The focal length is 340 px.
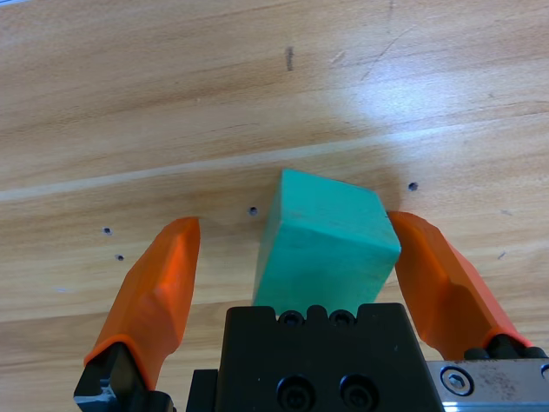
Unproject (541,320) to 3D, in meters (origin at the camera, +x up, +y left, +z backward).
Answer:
(-0.060, -0.139, -0.177)

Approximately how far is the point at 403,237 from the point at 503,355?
53mm

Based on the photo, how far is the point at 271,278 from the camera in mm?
115

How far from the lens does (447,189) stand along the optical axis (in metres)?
0.141

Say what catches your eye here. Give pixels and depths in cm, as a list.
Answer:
- green cube (327,244): 10.7 cm

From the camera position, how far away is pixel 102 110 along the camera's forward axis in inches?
5.09

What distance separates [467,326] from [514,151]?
7.8 centimetres

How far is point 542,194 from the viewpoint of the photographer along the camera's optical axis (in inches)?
5.52

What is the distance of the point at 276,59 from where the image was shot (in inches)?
4.65

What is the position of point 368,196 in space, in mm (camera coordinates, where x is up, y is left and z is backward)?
(4, -37, -134)

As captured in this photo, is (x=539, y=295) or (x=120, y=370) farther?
(x=539, y=295)

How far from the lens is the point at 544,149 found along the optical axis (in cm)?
13.1

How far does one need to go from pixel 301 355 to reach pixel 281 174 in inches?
3.32

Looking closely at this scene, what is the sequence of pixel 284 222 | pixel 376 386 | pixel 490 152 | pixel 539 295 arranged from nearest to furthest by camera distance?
1. pixel 376 386
2. pixel 284 222
3. pixel 490 152
4. pixel 539 295

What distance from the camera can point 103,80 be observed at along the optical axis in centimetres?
12.4

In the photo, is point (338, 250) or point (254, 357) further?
point (338, 250)

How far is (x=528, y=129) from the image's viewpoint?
127 mm

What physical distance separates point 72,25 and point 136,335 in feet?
0.342
